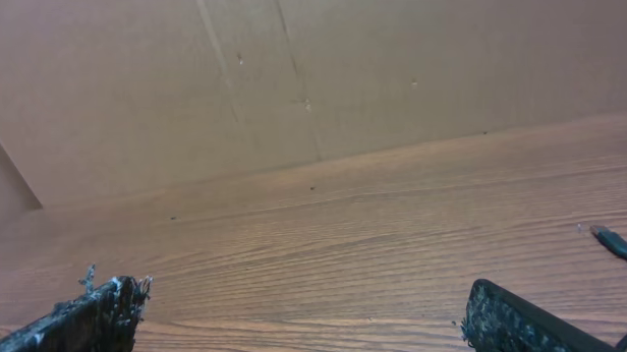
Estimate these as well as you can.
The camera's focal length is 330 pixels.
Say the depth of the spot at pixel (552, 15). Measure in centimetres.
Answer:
About 48.2 centimetres.
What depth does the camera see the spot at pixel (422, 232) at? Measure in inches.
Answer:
About 15.3 inches.
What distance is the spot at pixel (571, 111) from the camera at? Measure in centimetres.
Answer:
About 53.5 centimetres.
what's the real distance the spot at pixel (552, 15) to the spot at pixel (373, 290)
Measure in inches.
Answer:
About 18.8 inches.
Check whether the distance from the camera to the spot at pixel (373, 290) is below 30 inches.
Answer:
Yes.
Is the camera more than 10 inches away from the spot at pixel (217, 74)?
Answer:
Yes.
